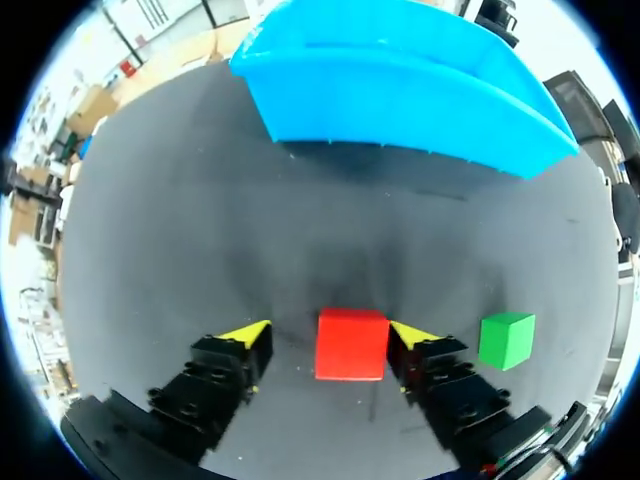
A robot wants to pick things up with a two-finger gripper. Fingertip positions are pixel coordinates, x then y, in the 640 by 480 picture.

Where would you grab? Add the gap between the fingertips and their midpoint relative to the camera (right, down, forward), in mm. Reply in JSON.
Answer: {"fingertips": [[297, 336], [394, 337]], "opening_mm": 50, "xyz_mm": [9, 48, 100]}

